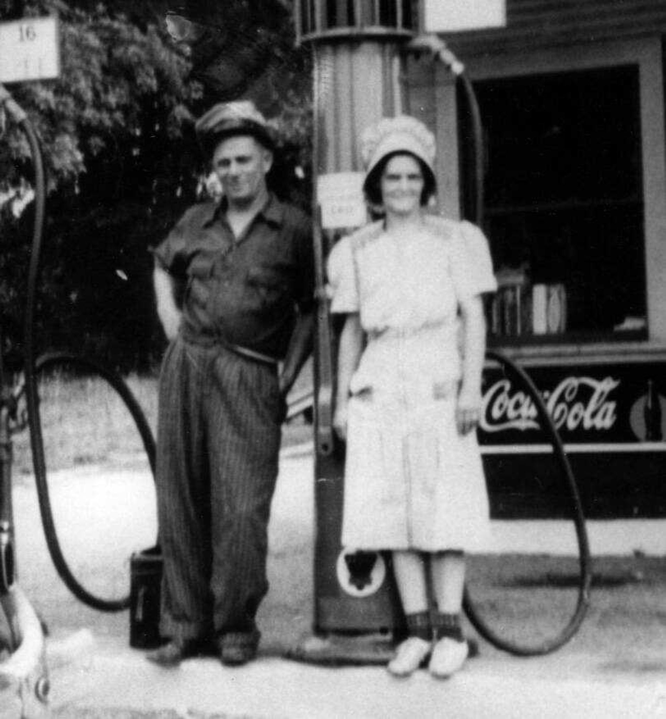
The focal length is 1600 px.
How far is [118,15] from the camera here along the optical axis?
14.2m

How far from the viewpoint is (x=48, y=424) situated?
15.1 metres

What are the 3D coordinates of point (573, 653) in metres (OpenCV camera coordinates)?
(0.87, 1.06, 5.78)

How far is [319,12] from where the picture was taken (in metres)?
5.58

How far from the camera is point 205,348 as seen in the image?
558 cm

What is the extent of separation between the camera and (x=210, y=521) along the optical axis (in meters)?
5.69

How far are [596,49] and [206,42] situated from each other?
6.92ft

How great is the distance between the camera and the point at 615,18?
8172mm

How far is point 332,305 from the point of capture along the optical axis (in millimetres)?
5438

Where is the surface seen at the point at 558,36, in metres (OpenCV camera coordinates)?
(1.17, -1.68, 8.31)

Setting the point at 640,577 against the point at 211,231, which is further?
the point at 640,577

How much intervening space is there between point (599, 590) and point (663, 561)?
40.1 inches

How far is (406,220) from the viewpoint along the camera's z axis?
540cm

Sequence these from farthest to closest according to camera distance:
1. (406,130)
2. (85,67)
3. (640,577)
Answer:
(85,67), (640,577), (406,130)

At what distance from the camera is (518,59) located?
8422 millimetres

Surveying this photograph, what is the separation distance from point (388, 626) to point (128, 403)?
1.53 metres

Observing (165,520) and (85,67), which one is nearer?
(165,520)

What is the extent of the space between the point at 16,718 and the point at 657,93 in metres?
5.46

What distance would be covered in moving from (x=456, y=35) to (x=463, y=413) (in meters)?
3.67

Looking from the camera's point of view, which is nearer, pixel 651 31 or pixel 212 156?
pixel 212 156

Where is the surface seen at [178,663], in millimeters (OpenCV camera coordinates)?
(-544, 1068, 5621)

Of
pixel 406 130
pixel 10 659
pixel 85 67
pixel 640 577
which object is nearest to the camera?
pixel 10 659

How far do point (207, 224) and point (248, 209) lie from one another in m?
0.16
